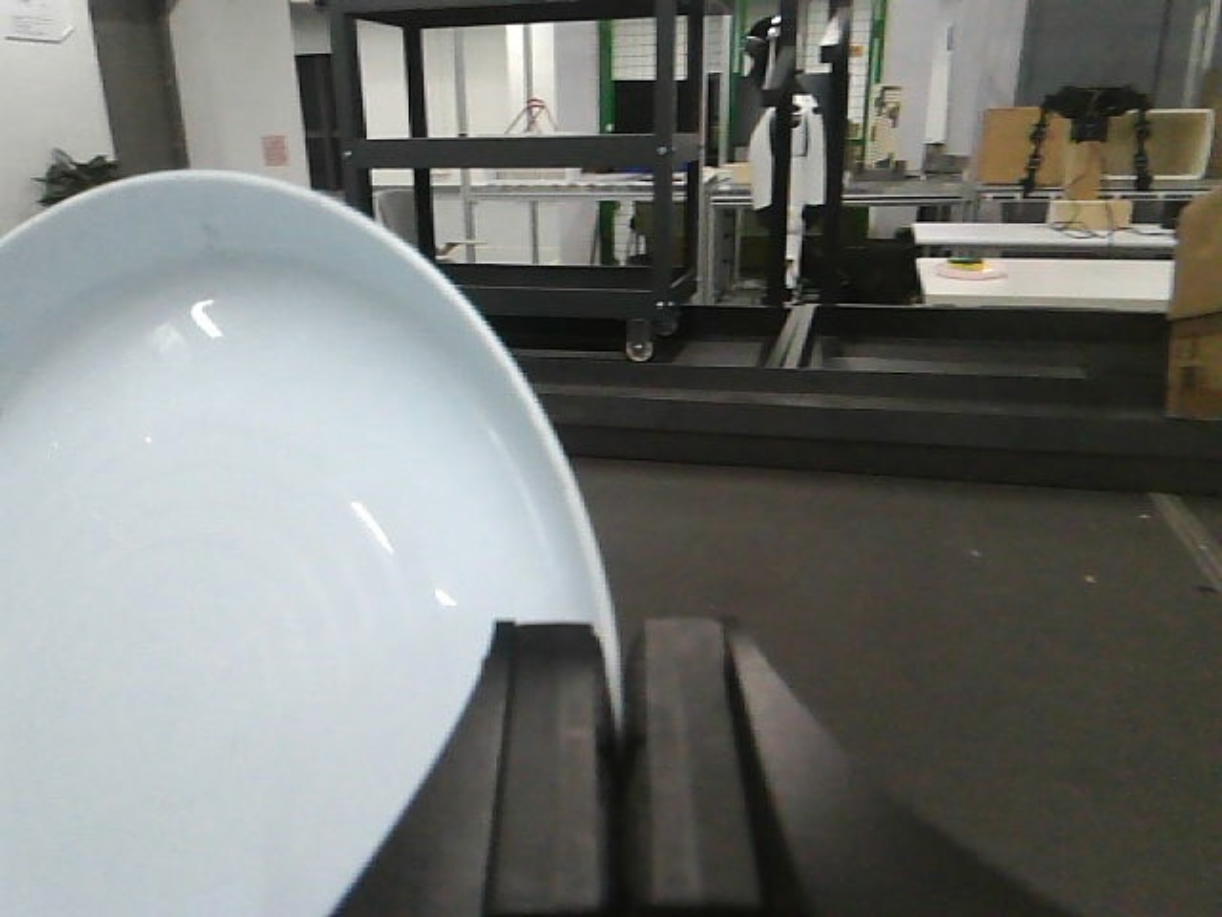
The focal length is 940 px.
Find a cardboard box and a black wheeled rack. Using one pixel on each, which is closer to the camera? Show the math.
Cardboard box: pixel (1198, 253), depth ≈ 103.4 cm
Black wheeled rack: pixel (646, 297), depth ≈ 170.4 cm
Depths: 103.4 < 170.4
Closer to the camera: cardboard box
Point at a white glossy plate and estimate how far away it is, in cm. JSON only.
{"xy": [287, 482], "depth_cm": 17.5}
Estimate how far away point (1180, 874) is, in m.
0.507
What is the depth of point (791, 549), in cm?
86.7
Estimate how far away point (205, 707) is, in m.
0.172
